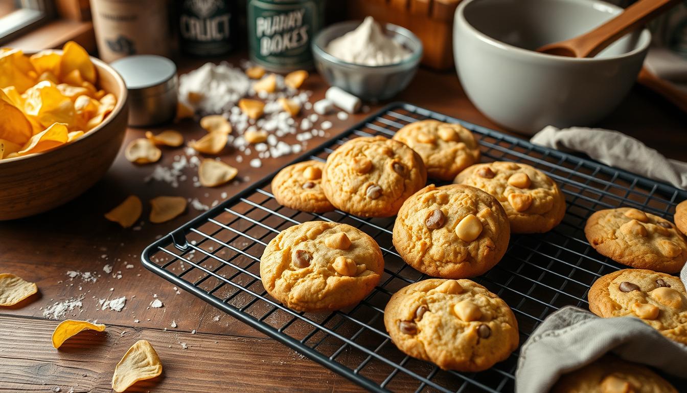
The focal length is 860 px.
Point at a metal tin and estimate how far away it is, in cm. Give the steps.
Location: (149, 88)
Edges: (140, 55), (159, 123)
Span in the image = √((159 − 140)² + (123 − 55)²) = 71 px
Actual span ≈ 6.2 cm
Distance from the camera = focal length × actual span / span in the image = 860 × 6.2 / 71 = 75.1 cm
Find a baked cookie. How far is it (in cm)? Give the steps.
Location: (451, 324)
Edges: (384, 310), (517, 338)
Span in the image = √((517 − 384)² + (338 − 310)²) = 136 px
Actual span ≈ 8.2 cm
Distance from the camera = focal length × actual span / span in the image = 860 × 8.2 / 136 = 51.9 cm
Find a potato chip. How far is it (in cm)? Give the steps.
Location: (72, 330)
Edges: (52, 336), (104, 325)
Span in the image = √((104 − 52)² + (336 − 325)²) = 53 px
Actual span ≈ 3.4 cm
Distance from the camera = focal length × actual span / span in the image = 860 × 3.4 / 53 = 55.2 cm
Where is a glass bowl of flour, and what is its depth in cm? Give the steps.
Location: (367, 58)
Edges: (313, 51), (417, 63)
Span in the image = √((417 − 313)² + (63 − 51)²) = 105 px
Actual span ≈ 9.9 cm
Distance from the camera = focal length × actual span / span in the image = 860 × 9.9 / 105 = 81.1 cm
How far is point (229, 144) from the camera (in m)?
0.757
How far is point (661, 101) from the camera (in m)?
0.810
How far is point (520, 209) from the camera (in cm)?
60.2
